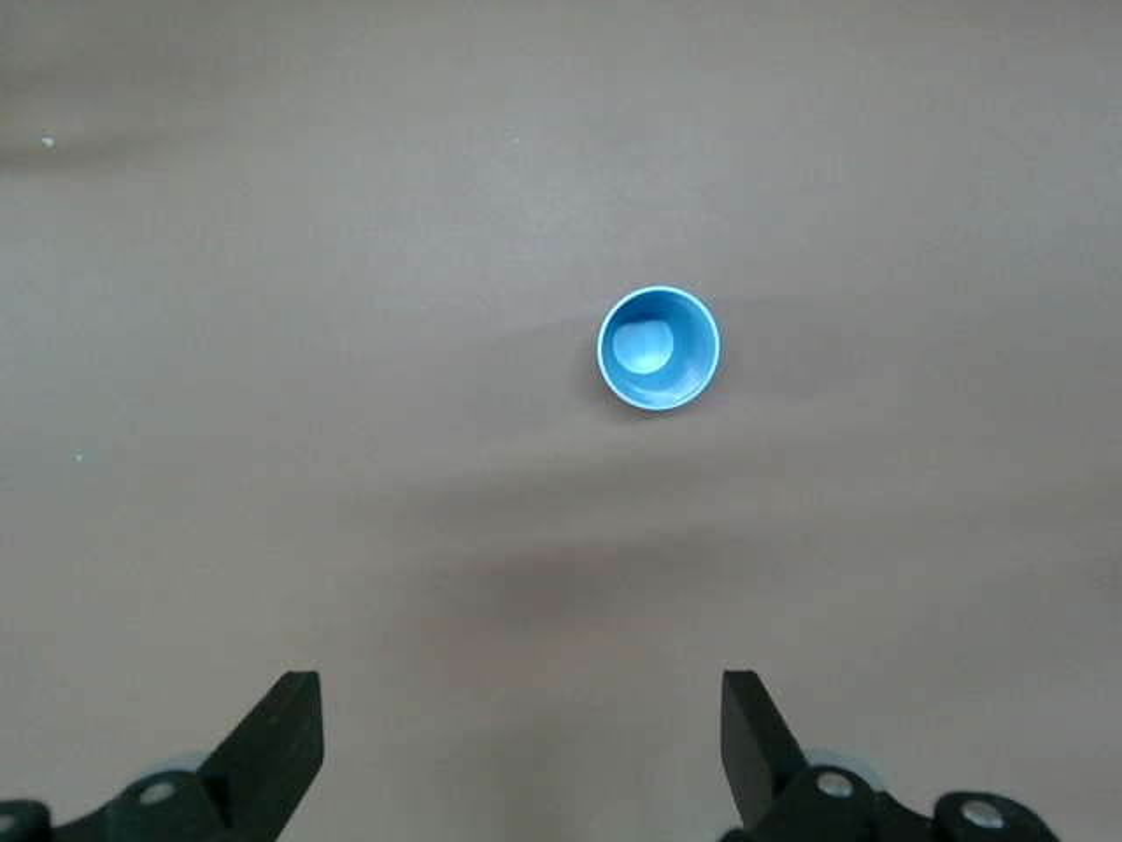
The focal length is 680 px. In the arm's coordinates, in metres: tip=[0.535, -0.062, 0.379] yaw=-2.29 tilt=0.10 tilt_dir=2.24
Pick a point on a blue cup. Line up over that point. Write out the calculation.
Blue cup: pixel (660, 337)
Spot straight below the gripper: (562, 416)
Offset right in the image ≈ 0.079 m
Offset up in the image ≈ 0.064 m
Image right, in the arm's axes = (cos(yaw), sin(yaw)) = (cos(-2.29), sin(-2.29)) = (-0.659, -0.752)
Image up, in the arm's axes = (-sin(yaw), cos(yaw)) = (0.752, -0.659)
Move = offset right × image right + offset up × image up = 0.079 × (-0.659, -0.752) + 0.064 × (0.752, -0.659) = (-0.004, -0.102) m
Goal = tip + move = (0.535, -0.062) + (-0.004, -0.102) = (0.531, -0.164) m
Length of the move = √((-0.004)² + (-0.102)²) = 0.102 m
Lined up before the move (within 0.02 m)? 0.102 ≥ 0.02, so no
